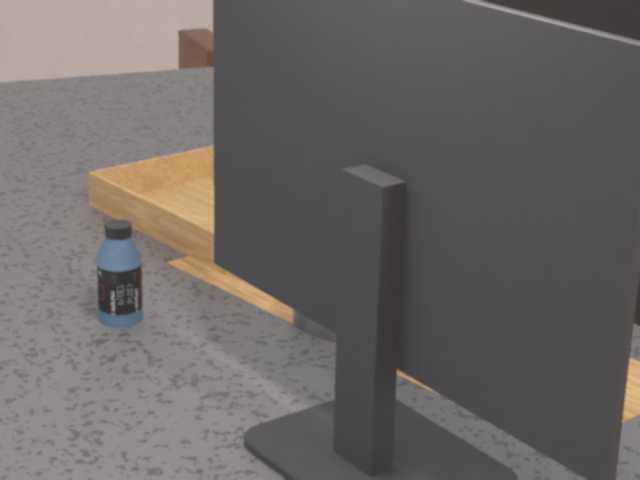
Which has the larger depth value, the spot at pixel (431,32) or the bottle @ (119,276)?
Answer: the bottle @ (119,276)
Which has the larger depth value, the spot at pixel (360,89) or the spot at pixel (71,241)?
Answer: the spot at pixel (71,241)
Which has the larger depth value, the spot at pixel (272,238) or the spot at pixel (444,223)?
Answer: the spot at pixel (272,238)
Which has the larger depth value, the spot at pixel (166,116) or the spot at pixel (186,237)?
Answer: the spot at pixel (166,116)
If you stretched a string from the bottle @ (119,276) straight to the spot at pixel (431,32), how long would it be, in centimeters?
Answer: 56 centimetres
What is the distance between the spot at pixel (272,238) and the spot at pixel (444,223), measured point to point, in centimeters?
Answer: 26 centimetres
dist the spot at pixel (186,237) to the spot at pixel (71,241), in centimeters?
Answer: 16 centimetres
